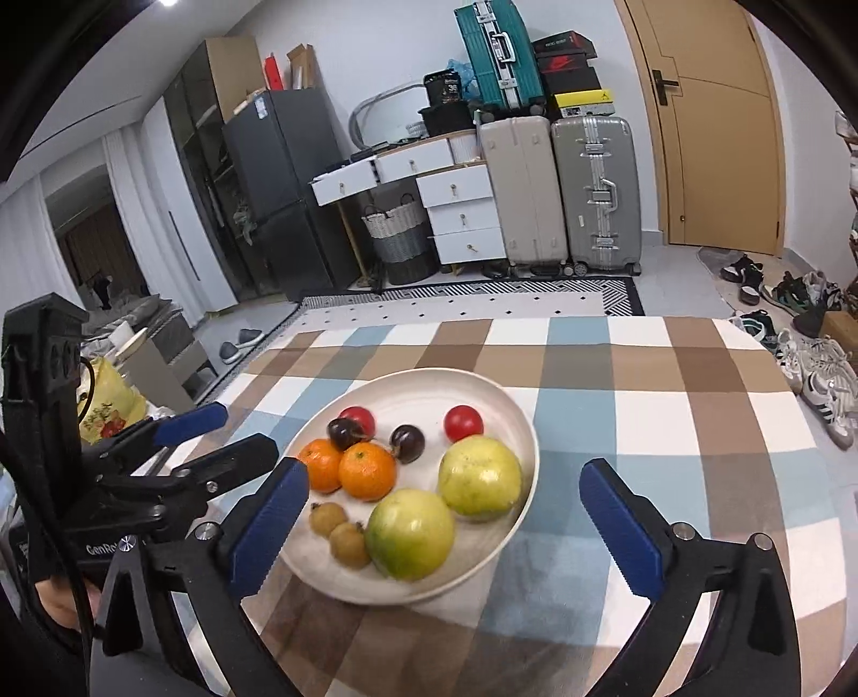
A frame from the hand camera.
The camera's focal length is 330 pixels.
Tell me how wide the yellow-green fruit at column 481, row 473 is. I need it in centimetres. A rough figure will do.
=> 5 cm
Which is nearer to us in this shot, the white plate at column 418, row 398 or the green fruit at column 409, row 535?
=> The green fruit
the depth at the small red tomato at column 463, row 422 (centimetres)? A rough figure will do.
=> 23 cm
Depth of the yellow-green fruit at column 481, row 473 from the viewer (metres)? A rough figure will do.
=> 0.17 m
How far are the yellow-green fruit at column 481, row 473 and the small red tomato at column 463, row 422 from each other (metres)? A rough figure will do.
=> 0.07 m
